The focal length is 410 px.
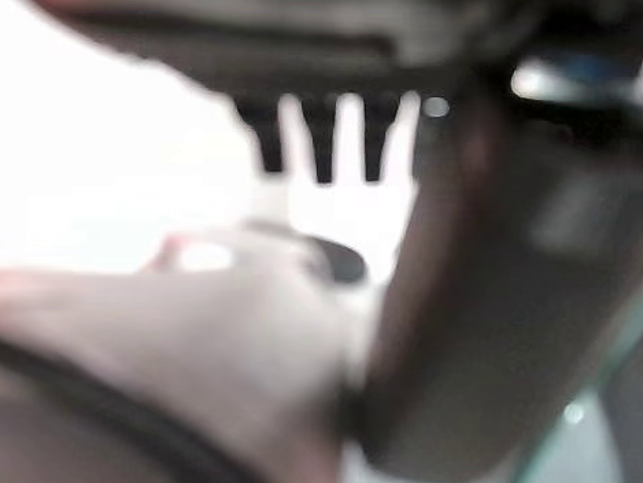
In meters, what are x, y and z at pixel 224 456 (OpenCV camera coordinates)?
(-0.016, 0.036, 0.073)

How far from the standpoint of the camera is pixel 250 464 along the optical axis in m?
0.075

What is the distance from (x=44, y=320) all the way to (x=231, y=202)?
0.458 meters

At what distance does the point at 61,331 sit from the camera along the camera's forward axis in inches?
3.15

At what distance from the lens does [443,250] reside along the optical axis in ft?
0.204

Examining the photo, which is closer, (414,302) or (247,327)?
(414,302)

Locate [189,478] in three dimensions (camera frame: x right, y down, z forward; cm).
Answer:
(-2.1, 3.8, 7.0)

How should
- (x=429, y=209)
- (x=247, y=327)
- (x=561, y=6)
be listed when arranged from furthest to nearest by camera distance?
(x=247, y=327) → (x=429, y=209) → (x=561, y=6)

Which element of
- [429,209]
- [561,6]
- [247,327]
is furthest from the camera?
[247,327]

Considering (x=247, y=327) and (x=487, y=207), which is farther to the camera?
(x=247, y=327)

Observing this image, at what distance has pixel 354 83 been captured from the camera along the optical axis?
6.7cm

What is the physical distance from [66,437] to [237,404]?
0.089 ft

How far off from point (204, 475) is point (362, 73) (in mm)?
69

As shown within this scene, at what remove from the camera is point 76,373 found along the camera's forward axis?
75 mm

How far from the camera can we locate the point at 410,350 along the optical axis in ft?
0.252

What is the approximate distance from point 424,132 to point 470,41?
0.030 m

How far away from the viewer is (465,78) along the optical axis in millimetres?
58

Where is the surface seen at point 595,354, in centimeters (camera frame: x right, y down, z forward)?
(4.4, 1.8, 6.4)

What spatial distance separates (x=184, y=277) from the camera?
11.0cm

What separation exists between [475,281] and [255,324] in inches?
2.34

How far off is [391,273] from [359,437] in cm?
4.4

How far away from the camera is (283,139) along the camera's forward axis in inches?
5.23

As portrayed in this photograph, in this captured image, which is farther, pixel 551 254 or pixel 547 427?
pixel 547 427
